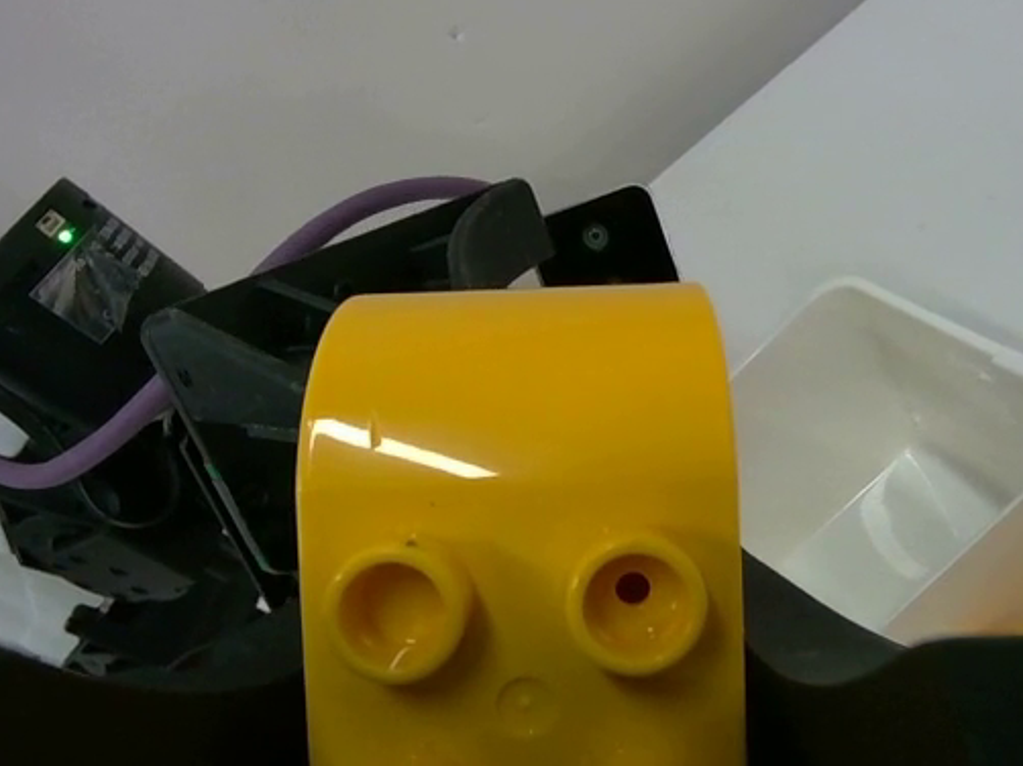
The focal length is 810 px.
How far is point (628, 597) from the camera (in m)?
0.072
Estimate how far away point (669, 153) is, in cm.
70.3
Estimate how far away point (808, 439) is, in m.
0.324
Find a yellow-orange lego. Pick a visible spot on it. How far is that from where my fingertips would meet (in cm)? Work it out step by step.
Where the fingertips would meet: pixel (570, 501), depth ≈ 14.9 cm
Yellow-orange lego: pixel (520, 522), depth ≈ 7.1 cm
Ahead = object depth - fingertip depth = 7.1 - 14.9 = -7.8 cm
Right of the fingertips ≈ -0.2 cm
Down from the fingertips ≈ -0.8 cm
Total distance = sqrt(ahead^2 + right^2 + down^2) = sqrt((-7.8)^2 + (-0.2)^2 + (-0.8)^2) = 7.8 cm
